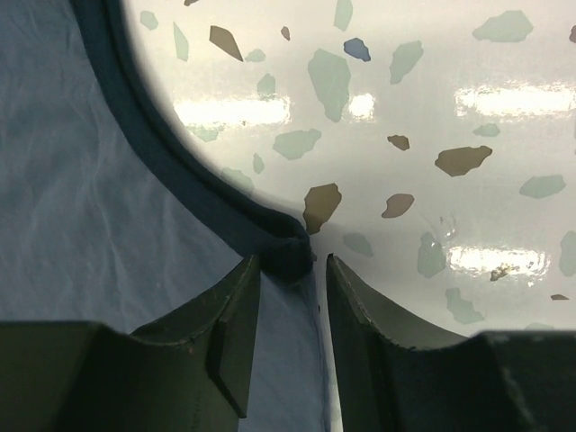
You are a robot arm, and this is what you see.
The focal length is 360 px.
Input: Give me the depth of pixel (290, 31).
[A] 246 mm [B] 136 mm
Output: B
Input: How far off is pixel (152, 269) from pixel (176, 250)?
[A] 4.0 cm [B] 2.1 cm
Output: B
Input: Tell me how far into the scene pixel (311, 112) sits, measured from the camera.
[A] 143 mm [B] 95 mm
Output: A
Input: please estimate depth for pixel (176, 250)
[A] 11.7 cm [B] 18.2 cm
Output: B
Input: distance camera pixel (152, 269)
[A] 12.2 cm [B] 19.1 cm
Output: B
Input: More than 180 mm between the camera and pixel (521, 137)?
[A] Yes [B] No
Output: B
